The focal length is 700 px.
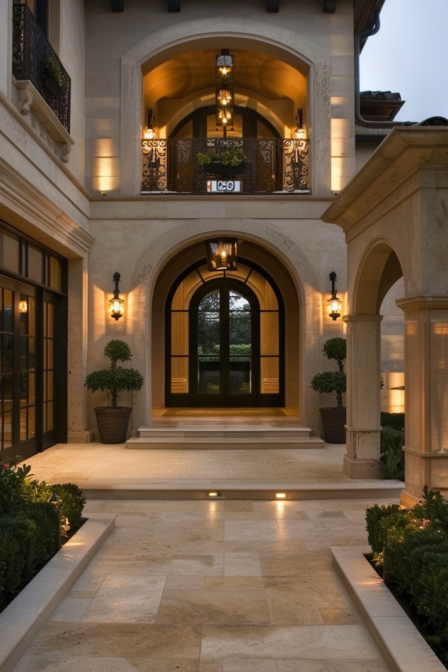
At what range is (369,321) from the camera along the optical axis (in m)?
9.96

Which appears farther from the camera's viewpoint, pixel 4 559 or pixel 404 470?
pixel 404 470

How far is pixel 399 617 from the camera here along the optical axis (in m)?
4.63

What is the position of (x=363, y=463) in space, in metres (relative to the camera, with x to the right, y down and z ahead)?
(1.99, 1.81, 9.95)

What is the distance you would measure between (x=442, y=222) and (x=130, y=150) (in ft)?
28.8

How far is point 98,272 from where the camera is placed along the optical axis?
14.3 meters

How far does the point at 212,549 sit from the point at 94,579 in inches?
52.1

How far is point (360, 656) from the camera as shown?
434 centimetres

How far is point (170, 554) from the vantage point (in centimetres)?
658

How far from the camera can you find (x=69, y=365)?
13.7m

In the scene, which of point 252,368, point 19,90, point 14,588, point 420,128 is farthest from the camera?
point 252,368

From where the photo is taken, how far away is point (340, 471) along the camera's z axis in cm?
1049

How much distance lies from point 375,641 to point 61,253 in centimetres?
1019

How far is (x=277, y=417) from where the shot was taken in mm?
16087

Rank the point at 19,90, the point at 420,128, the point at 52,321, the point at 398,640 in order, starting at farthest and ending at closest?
the point at 52,321, the point at 19,90, the point at 420,128, the point at 398,640

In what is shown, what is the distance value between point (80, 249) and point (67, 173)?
171 cm

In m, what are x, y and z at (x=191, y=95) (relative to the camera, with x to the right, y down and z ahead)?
(-0.80, -5.92, 17.26)

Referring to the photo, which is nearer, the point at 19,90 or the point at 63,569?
the point at 63,569

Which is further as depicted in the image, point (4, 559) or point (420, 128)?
point (420, 128)

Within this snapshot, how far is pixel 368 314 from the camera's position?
32.7 feet

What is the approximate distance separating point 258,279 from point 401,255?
11165 millimetres

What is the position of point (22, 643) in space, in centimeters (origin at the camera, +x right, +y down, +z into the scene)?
(-123, 188, 429)

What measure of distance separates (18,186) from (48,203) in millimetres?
1400
